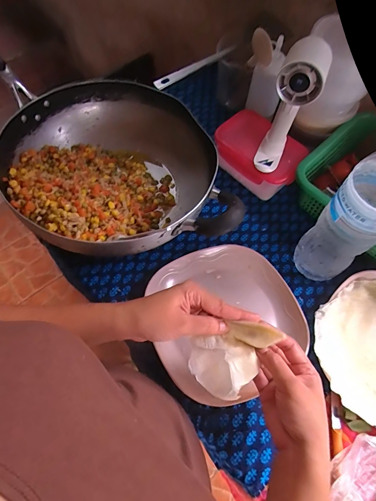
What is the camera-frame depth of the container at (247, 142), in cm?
54.7
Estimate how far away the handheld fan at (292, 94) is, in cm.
43.8
